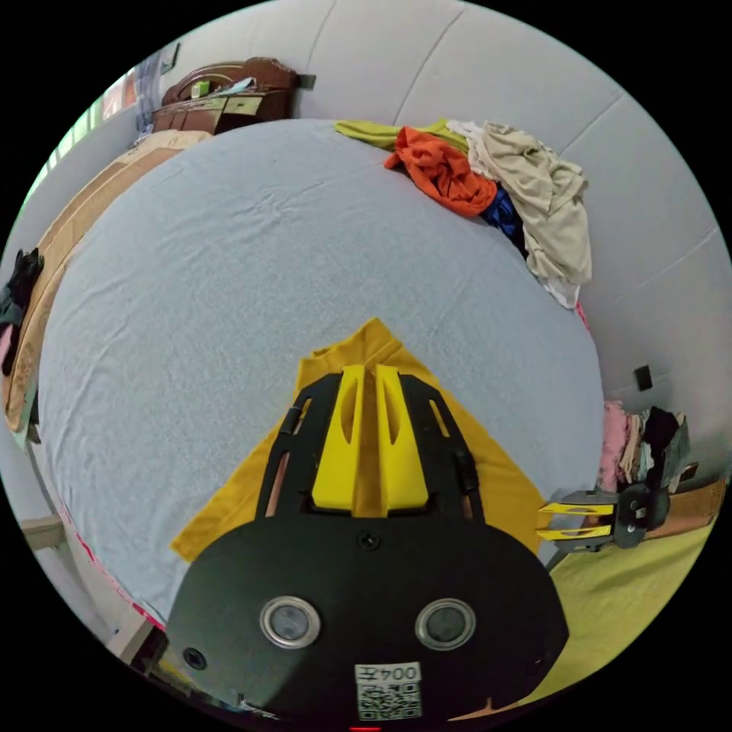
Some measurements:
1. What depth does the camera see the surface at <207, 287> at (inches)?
7 in
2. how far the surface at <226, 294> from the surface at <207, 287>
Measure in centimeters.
3 cm
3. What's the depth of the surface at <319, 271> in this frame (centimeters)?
23 cm
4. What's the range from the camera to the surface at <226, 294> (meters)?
0.19 m
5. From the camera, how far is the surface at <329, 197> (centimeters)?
28 cm
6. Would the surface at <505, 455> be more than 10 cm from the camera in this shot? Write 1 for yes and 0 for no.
1
